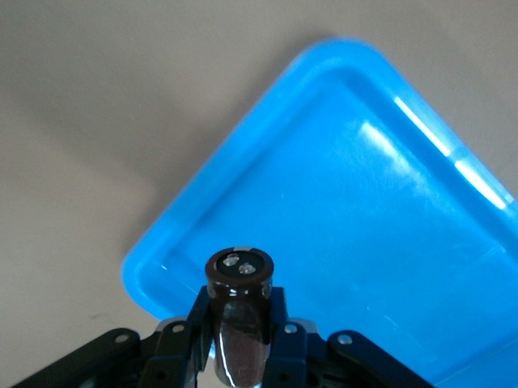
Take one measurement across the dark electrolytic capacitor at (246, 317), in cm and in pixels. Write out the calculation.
Physical size ≈ 2.3 cm
Endpoints: (214, 317), (268, 317)
Apparent size = 268 - 214 = 54 px
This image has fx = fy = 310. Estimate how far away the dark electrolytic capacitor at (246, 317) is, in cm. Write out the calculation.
Depth = focal length * physical size / apparent size = 310 * 2.3 / 54 = 13.2 cm
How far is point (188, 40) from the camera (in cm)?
21.7
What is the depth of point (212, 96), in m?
0.230
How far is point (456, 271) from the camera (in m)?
0.260
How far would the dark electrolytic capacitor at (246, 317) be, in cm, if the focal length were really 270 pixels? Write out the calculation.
Depth = focal length * physical size / apparent size = 270 * 2.3 / 54 = 11.5 cm
